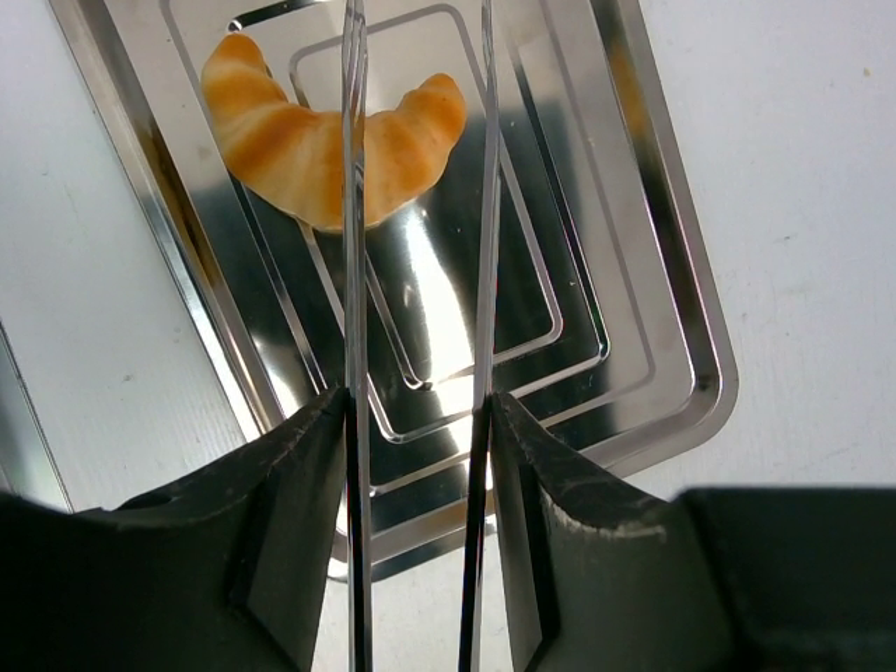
Measured at the fingertips, my distance to the croissant-shaped bread is 13.9 cm.
The Euclidean distance from the gripper fingertips to the metal tray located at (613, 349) is 18.4 cm.
